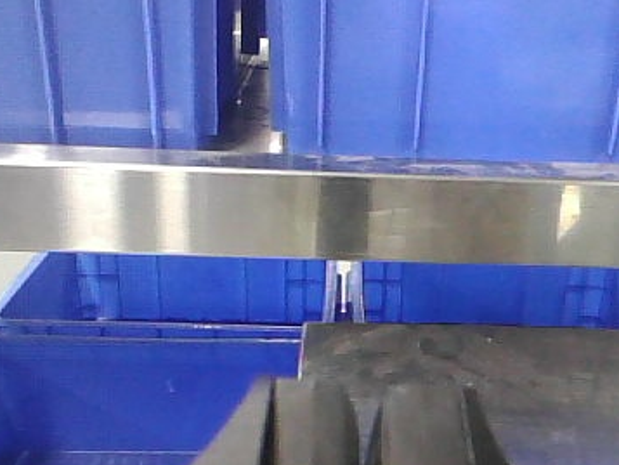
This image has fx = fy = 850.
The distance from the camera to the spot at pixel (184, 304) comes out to one hundred thirty-eight centimetres.
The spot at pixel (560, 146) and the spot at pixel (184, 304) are ninety centimetres apart.
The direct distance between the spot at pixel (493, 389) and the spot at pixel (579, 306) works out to eighty-seven centimetres.
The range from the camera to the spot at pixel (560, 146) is fifty-eight centimetres.
